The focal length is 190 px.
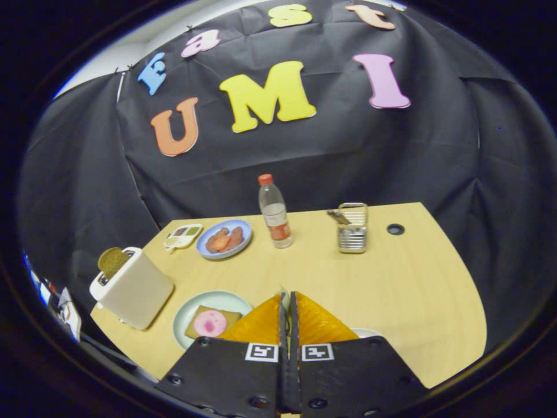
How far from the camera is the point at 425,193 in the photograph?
2.127ft

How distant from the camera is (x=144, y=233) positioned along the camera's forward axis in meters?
0.948

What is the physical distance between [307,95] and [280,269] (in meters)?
0.702

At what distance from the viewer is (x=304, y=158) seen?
72.2cm

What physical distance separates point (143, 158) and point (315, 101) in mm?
977

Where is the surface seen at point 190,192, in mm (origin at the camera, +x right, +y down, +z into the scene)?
(-471, -102, 917)

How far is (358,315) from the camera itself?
0.271 meters

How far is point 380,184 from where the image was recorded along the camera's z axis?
0.699 metres

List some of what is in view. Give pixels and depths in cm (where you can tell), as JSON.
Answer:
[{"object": "pale green plate", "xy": [217, 301], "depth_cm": 36.6}, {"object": "table", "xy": [409, 290], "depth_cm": 28.0}, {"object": "pink round slice", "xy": [210, 323], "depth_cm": 28.6}, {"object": "brown slice", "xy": [112, 261]}, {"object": "small divided dish", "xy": [183, 236], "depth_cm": 69.0}, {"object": "leafy greens", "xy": [286, 307]}]

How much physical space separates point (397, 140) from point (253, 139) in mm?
595

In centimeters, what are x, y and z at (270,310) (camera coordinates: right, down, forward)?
(-0.7, 7.8, 10.7)

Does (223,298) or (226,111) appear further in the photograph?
(226,111)

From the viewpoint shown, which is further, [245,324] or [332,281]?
[332,281]

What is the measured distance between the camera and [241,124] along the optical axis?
0.716 metres

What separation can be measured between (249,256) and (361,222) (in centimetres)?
32.9

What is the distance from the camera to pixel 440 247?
342mm

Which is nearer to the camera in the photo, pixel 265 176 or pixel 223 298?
pixel 223 298

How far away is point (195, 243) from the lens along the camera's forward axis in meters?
0.652
